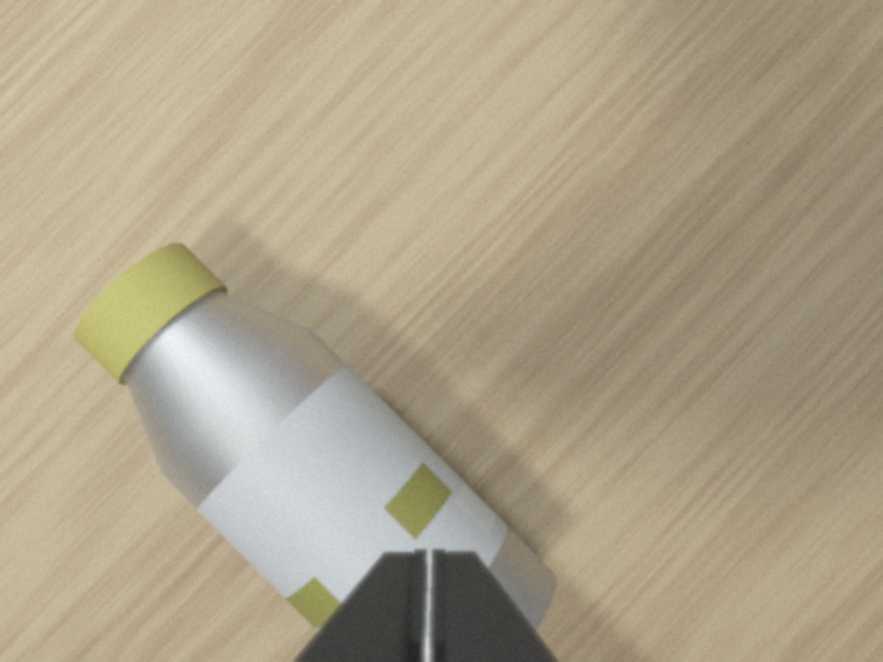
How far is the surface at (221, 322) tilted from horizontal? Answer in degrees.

45

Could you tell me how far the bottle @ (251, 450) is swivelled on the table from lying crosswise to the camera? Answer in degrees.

45

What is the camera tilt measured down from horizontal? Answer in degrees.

87

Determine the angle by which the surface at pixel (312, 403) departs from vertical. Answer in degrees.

54

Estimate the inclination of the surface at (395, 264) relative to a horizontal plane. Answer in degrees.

0

